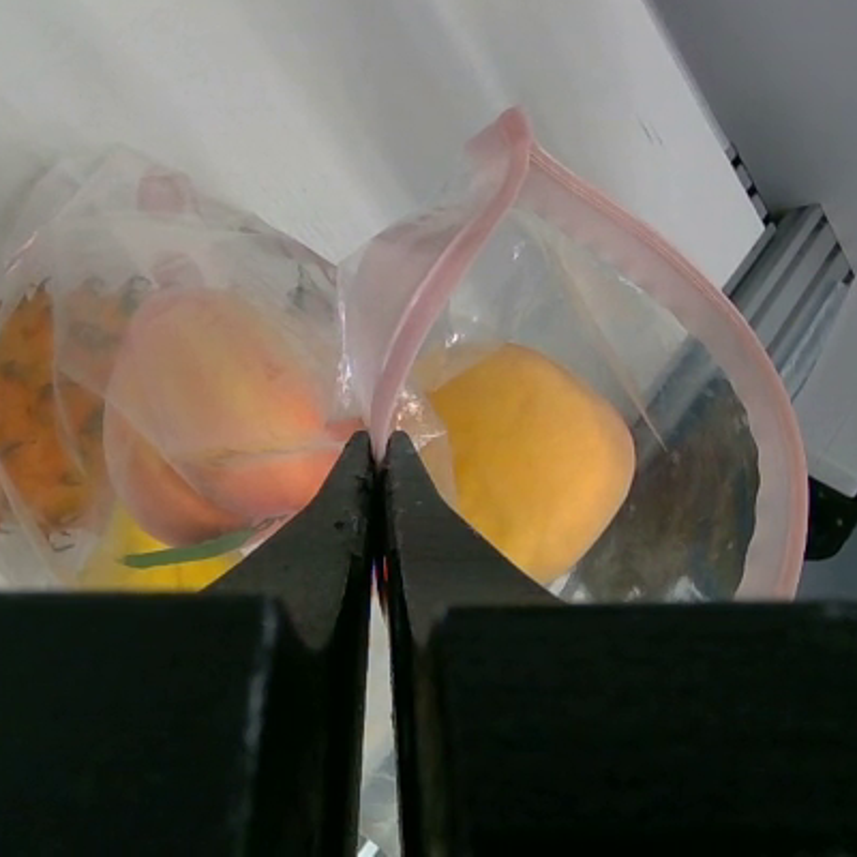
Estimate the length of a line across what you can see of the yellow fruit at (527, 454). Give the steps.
Real size ≈ 6.2 cm
Edge pixels: (443, 383), (607, 522)
Size in pixels = sqrt((607 - 443)^2 + (522 - 383)^2) = 215 px
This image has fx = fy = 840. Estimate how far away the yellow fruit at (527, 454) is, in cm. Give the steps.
Distance from the camera = focal length * real size / size in pixels = 840 * 6.2 / 215 = 24.2 cm
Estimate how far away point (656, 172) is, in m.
0.615
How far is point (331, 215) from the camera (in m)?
0.463
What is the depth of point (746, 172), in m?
0.729
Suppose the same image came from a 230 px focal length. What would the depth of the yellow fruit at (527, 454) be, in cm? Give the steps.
Distance from the camera = focal length * real size / size in pixels = 230 * 6.2 / 215 = 6.6 cm
